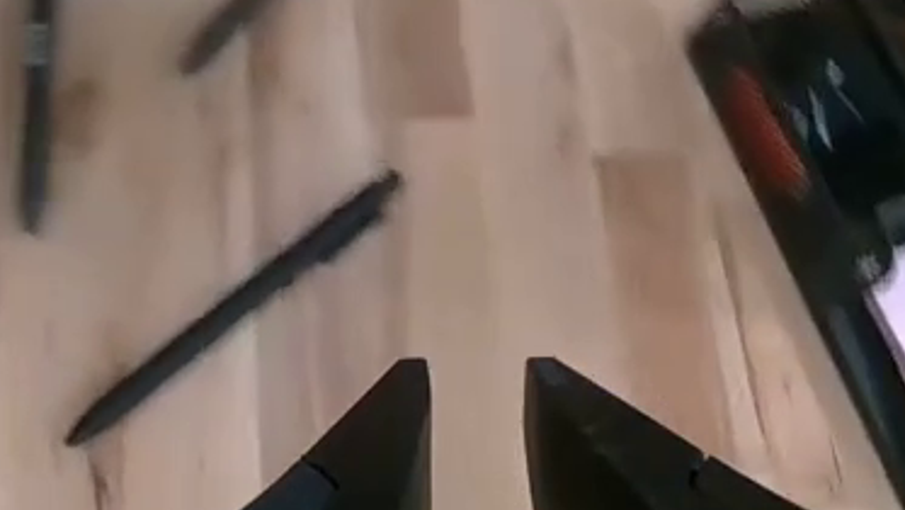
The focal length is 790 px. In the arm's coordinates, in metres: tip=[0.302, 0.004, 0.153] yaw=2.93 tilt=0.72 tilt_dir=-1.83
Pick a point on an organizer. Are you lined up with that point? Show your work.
Organizer: at (869, 10)
Going straight down, the gripper lands at: (425, 480)
Gap right in the image ≈ 0.166 m
Gap up in the image ≈ 0.167 m
Image right, in the arm's axes = (cos(yaw), sin(yaw)) = (cos(2.93), sin(2.93)) = (-0.978, 0.210)
Image up, in the arm's axes = (-sin(yaw), cos(yaw)) = (-0.210, -0.978)
Move = gap right · image right + gap up · image up = 0.166 · (-0.978, 0.210) + 0.167 · (-0.210, -0.978) = (-0.197, -0.128) m
Target = tip + move = (0.302, 0.004) + (-0.197, -0.128) = (0.105, -0.124) m
Length of the move = √((-0.197)² + (-0.128)²) = 0.235 m
Lined up (within 0.02 m)? 0.235 ≥ 0.02, so no
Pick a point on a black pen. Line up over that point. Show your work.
Black pen: at (353, 217)
Going straight down, the gripper lands at: (425, 480)
Gap right in the image ≈ -0.027 m
Gap up in the image ≈ 0.091 m
Image right, in the arm's axes = (cos(yaw), sin(yaw)) = (cos(2.93), sin(2.93)) = (-0.978, 0.210)
Image up, in the arm's axes = (-sin(yaw), cos(yaw)) = (-0.210, -0.978)
Move = gap right · image right + gap up · image up = -0.027 · (-0.978, 0.210) + 0.091 · (-0.210, -0.978) = (0.007, -0.095) m
Target = tip + move = (0.302, 0.004) + (0.007, -0.095) = (0.309, -0.091) m
Length of the move = √(0.007² + (-0.095)²) = 0.095 m
Lined up to begin with (within 0.02 m)? 0.095 ≥ 0.02, so no
